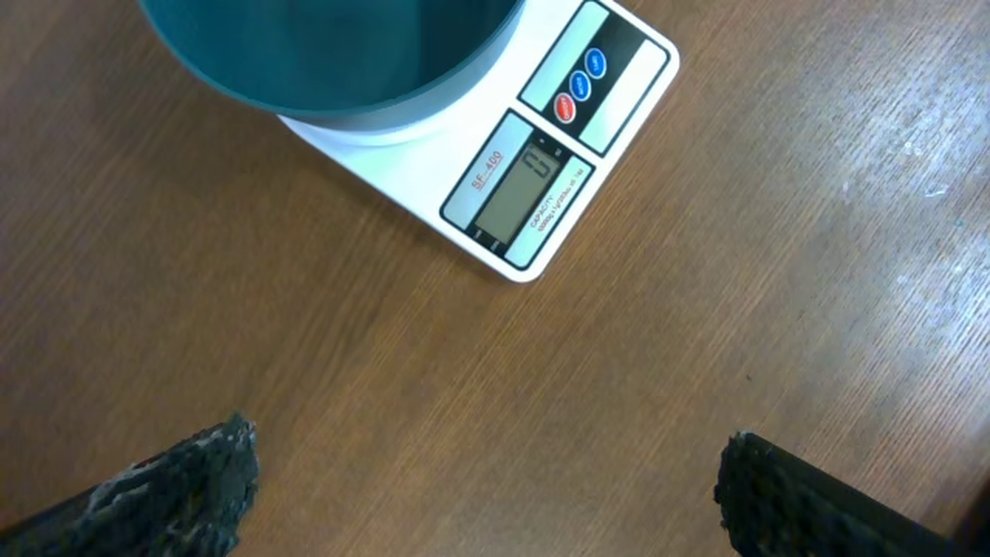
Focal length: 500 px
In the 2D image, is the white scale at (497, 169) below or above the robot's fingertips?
above
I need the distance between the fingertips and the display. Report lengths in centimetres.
19.4
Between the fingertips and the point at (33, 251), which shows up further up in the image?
the point at (33, 251)
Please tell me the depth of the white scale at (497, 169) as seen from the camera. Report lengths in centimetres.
26.4
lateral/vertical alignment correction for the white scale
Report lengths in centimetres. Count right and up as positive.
0.1, 0.8
